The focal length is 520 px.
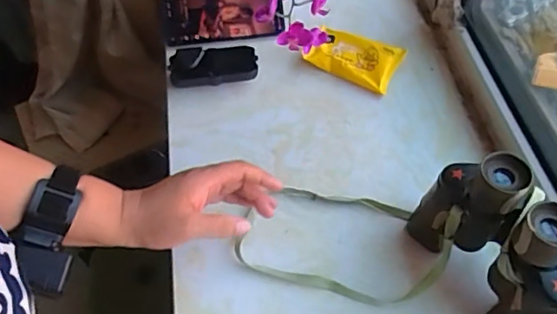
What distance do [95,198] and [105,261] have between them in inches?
31.48

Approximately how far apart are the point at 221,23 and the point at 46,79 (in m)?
0.615

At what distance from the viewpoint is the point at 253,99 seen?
0.663 m

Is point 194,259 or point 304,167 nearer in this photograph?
point 194,259

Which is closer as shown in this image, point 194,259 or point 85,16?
point 194,259

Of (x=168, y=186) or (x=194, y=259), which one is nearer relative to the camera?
(x=168, y=186)

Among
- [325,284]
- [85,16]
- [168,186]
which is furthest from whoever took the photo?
[85,16]

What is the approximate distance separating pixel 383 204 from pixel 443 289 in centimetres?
10.8

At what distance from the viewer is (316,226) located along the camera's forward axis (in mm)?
547

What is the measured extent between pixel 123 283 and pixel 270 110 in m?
0.647

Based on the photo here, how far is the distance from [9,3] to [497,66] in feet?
4.185

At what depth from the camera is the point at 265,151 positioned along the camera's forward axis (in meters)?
0.620

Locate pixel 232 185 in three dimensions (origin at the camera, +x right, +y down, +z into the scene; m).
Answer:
(-0.043, 0.026, 0.488)

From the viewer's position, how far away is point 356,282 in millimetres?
509

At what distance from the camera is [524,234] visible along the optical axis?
399mm

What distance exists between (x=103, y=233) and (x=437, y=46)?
506 mm

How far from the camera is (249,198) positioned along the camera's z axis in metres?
0.496

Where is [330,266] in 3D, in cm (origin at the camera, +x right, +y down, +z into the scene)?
(5.1, 10.9, 52.0)

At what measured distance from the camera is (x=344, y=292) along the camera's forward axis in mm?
505

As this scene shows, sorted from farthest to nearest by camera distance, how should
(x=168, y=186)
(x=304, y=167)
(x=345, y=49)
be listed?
(x=345, y=49) → (x=304, y=167) → (x=168, y=186)

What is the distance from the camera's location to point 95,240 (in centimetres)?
44.2

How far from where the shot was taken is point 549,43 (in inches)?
24.84

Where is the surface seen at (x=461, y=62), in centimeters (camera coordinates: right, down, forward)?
(23.1, -11.8, 65.9)
